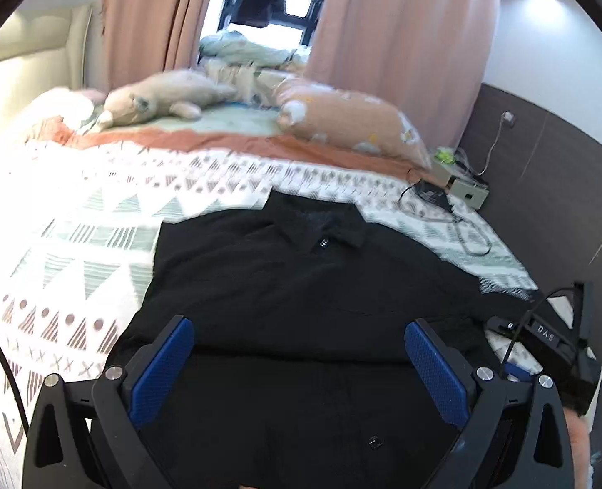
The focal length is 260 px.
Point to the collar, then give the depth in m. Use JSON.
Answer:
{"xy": [319, 226], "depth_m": 0.433}

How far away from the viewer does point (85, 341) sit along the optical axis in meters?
0.188

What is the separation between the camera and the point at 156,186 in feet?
1.414

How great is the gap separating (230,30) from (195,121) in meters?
1.029

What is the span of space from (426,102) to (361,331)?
5.284ft

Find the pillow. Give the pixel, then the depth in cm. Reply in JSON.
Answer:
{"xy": [352, 118], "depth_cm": 82.4}

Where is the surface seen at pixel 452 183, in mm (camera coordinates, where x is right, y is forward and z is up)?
(884, 1284, 357)

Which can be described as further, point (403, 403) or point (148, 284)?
point (148, 284)

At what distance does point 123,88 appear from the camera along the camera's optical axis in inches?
25.89

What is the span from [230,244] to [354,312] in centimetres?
18.0

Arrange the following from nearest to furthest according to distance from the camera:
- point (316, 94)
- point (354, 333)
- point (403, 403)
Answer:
1. point (403, 403)
2. point (354, 333)
3. point (316, 94)

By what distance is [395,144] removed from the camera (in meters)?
0.875

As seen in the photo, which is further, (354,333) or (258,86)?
(258,86)

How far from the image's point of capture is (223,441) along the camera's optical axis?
15.6 centimetres

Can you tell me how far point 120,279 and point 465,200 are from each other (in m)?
1.694

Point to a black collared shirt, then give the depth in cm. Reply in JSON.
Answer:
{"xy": [298, 289], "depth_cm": 30.2}

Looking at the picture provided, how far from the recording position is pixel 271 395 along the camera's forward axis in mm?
204

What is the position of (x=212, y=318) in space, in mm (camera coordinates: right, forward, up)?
(-88, 240, -74)

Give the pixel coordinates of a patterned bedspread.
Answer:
(69,264)

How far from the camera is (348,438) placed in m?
0.181

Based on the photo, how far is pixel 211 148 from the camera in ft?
2.006
